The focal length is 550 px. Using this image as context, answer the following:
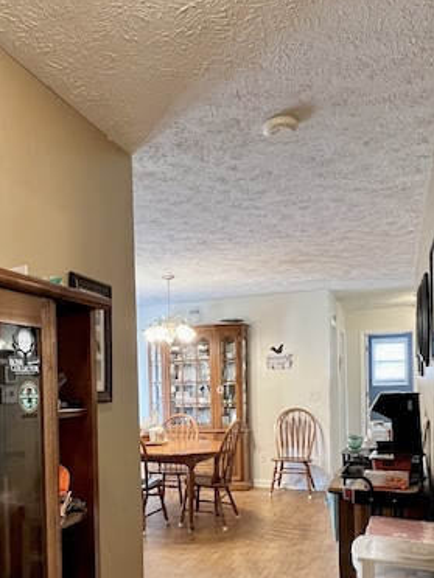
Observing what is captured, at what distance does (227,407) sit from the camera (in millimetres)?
6768

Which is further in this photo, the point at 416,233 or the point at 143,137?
the point at 416,233

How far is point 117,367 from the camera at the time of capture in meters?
2.33

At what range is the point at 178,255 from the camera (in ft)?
15.8

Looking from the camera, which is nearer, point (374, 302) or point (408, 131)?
point (408, 131)

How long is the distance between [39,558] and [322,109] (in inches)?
80.2

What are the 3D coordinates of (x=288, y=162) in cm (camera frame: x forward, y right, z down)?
(299, 34, -60)

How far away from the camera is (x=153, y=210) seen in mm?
3636

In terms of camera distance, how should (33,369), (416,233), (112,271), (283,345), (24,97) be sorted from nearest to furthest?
(33,369) < (24,97) < (112,271) < (416,233) < (283,345)

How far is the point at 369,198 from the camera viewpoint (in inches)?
142

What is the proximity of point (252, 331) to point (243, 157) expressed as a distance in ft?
14.4

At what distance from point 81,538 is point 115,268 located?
125cm

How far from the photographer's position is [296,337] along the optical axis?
6.86 meters

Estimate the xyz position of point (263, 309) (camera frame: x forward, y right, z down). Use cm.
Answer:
(710, 56, 34)

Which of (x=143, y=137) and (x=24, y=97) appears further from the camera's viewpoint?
(x=143, y=137)

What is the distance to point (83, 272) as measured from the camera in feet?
7.15

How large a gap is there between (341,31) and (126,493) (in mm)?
1892

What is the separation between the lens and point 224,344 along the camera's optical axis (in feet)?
22.7

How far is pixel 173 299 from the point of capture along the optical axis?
285 inches

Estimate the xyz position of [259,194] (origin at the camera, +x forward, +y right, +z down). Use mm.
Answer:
(3426, 226, -506)

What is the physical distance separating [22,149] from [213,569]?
10.1ft

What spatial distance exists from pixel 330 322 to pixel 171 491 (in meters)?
2.89

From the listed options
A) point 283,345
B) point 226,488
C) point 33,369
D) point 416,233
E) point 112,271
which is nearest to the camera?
point 33,369
